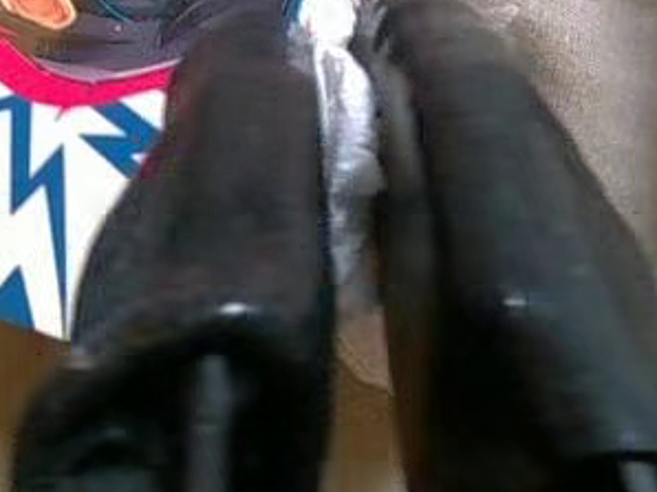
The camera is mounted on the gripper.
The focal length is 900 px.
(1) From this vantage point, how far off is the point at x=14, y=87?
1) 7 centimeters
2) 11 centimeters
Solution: 2
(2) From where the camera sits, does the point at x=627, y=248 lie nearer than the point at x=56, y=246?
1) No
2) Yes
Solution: 2
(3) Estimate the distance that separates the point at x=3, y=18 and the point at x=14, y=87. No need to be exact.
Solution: 1 centimeter
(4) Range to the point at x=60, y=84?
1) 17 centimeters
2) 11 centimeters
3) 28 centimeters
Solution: 2
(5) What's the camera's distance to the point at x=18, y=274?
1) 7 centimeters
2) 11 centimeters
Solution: 2
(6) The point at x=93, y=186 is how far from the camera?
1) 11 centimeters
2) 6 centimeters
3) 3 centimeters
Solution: 1
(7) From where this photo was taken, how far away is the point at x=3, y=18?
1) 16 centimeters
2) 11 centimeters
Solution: 2
